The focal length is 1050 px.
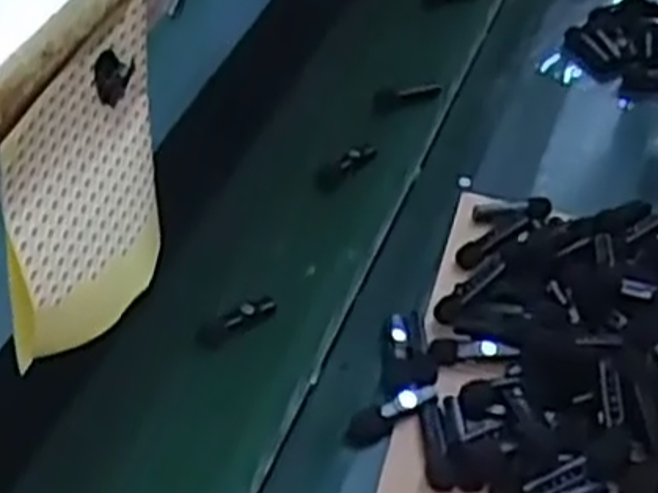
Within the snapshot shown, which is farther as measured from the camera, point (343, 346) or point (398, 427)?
point (343, 346)

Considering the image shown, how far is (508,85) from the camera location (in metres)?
1.076

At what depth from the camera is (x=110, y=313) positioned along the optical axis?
0.415m

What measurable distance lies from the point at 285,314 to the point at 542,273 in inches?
7.90

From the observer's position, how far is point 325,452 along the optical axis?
2.423 ft

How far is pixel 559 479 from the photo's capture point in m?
0.699

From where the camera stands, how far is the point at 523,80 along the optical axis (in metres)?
1.076

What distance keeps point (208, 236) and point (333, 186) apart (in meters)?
0.134

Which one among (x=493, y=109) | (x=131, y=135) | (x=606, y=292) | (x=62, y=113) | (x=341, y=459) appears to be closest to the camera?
(x=62, y=113)

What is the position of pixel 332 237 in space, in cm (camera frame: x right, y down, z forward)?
(0.2, -0.8, 90.5)

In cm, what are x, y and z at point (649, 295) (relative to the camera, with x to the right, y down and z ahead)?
(23.7, 3.6, 81.5)

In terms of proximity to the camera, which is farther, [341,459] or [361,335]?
[361,335]

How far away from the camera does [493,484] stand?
27.75 inches

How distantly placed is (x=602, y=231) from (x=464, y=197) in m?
0.117

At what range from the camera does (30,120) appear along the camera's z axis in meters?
0.324

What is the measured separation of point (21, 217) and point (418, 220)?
63.1 centimetres

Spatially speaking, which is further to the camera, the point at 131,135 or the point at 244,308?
the point at 244,308

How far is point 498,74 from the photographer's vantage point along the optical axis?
1070 millimetres

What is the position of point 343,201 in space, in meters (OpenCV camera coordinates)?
(0.012, -0.040, 0.933)

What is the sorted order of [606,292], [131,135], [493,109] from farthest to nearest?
[493,109]
[606,292]
[131,135]

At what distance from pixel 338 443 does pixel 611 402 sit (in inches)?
7.20

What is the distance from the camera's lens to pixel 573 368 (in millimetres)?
753
